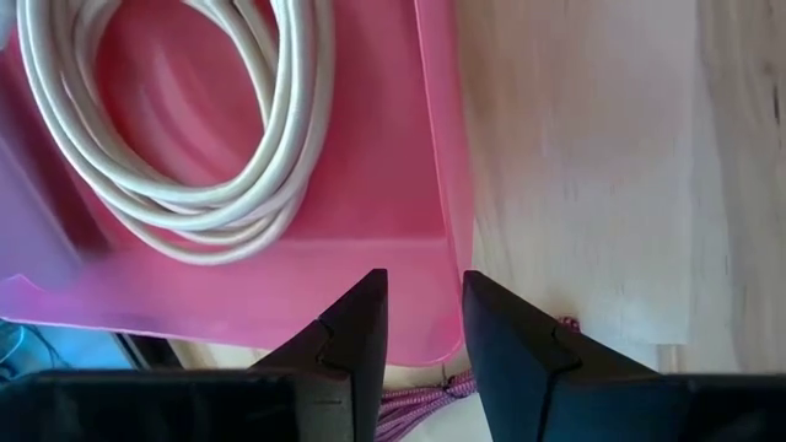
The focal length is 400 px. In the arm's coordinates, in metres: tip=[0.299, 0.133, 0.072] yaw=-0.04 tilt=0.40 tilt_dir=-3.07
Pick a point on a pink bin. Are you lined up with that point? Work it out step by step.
Pink bin: pixel (386, 210)
Where the gripper would land: (484, 210)
Gap right in the picture ~ -0.045 m
Gap up in the picture ~ -0.006 m
Picture right, in the arm's axes = (cos(yaw), sin(yaw)) = (cos(-0.04), sin(-0.04)) = (0.999, -0.040)
Picture up, in the arm's axes = (-sin(yaw), cos(yaw)) = (0.040, 0.999)
Move = gap right * picture right + gap up * picture up = -0.045 * (0.999, -0.040) + (-0.006) * (0.040, 0.999) = (-0.045, -0.004) m
New position = tip + move = (0.299, 0.133) + (-0.045, -0.004) = (0.254, 0.129) m
Length of the move = sqrt((-0.045)**2 + (-0.004)**2) = 0.045 m
Lined up (within 0.02 m)? 0.045 >= 0.02, so no
